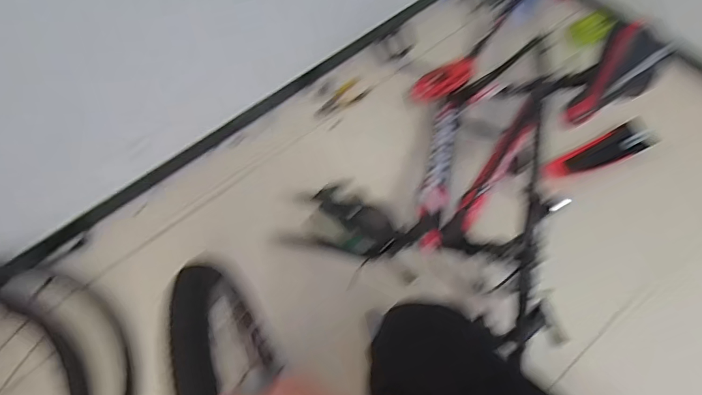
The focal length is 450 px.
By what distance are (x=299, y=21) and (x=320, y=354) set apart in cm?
75.5

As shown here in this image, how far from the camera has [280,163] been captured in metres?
1.07

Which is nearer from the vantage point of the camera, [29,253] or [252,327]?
[252,327]

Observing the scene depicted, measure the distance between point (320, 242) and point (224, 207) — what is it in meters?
0.23

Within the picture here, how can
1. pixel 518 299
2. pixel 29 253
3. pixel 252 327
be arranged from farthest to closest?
pixel 29 253 > pixel 252 327 > pixel 518 299

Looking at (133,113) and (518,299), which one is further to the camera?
(133,113)

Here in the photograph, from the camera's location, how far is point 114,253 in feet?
3.19

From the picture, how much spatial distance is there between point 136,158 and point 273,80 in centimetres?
36.3

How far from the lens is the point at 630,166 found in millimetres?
1090

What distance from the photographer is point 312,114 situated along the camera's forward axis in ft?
3.69

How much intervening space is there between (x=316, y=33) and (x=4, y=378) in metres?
0.97

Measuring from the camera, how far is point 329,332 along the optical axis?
924mm

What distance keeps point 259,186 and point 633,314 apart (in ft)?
3.27

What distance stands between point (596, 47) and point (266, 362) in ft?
2.78

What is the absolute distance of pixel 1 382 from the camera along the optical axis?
2.780 ft

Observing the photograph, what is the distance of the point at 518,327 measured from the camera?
709 mm

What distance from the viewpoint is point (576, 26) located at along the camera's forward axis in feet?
3.94

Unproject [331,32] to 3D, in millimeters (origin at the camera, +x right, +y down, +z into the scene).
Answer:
(-50, -412, 1129)

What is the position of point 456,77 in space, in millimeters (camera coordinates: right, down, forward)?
(254, -289, 1088)

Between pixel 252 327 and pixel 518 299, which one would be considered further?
pixel 252 327

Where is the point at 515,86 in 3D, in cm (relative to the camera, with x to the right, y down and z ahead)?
(35.6, -24.1, 97.6)

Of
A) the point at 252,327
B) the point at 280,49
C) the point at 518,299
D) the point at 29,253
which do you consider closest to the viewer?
the point at 518,299

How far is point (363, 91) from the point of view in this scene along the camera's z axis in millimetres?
1134
